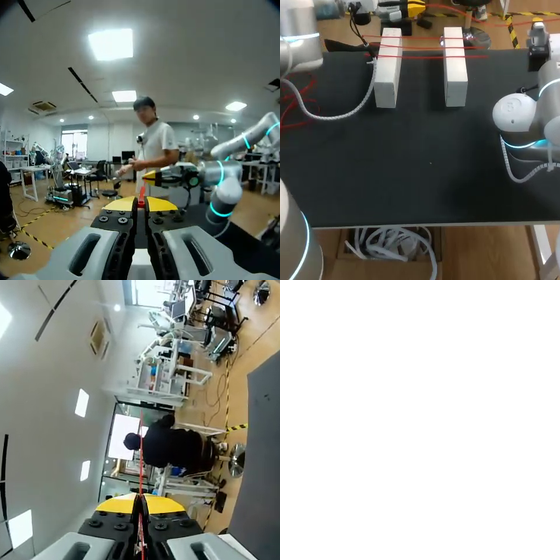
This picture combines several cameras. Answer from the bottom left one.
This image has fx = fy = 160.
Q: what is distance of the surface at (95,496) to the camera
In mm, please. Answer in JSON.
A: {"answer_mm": 4999}
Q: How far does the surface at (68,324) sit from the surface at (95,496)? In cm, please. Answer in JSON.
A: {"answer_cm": 516.7}
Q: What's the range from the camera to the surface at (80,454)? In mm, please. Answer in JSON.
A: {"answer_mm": 3903}
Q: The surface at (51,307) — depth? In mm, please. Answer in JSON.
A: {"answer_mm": 1595}
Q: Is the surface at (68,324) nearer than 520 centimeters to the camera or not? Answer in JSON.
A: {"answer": true}
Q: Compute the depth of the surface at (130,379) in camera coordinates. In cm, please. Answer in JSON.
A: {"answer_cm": 455.7}
